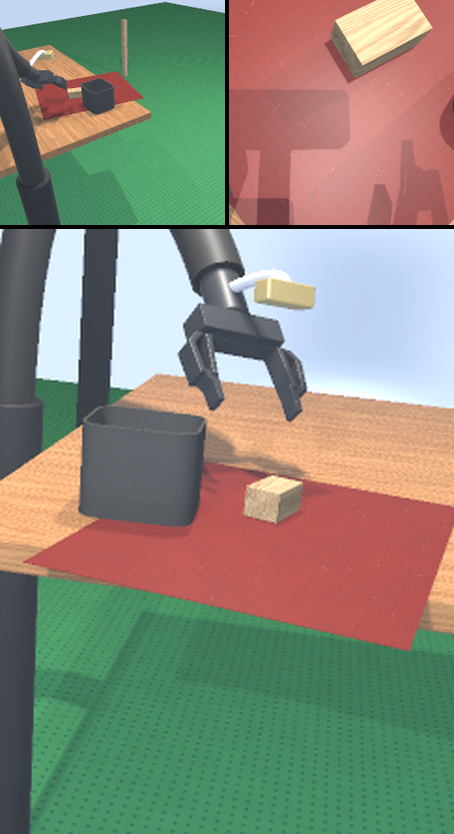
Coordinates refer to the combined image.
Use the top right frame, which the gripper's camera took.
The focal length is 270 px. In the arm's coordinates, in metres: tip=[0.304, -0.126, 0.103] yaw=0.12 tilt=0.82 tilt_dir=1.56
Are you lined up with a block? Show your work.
Block: pixel (379, 31)
Going straight down, the gripper lands at: (330, 168)
Gap right in the picture ~ 0.030 m
Gap up in the picture ~ 0.091 m
Picture right, in the arm's axes = (cos(yaw), sin(yaw)) = (cos(0.12), sin(0.12)) = (0.993, 0.120)
Picture up, in the arm's axes = (-sin(yaw), cos(yaw)) = (-0.120, 0.993)
Move = gap right * picture right + gap up * picture up = 0.030 * (0.993, 0.120) + 0.091 * (-0.120, 0.993) = (0.019, 0.094) m
Goal = tip + move = (0.304, -0.126) + (0.019, 0.094) = (0.323, -0.032) m
Length of the move = sqrt(0.019**2 + 0.094**2) = 0.096 m
Lined up (within 0.02 m)? 0.096 >= 0.02, so no
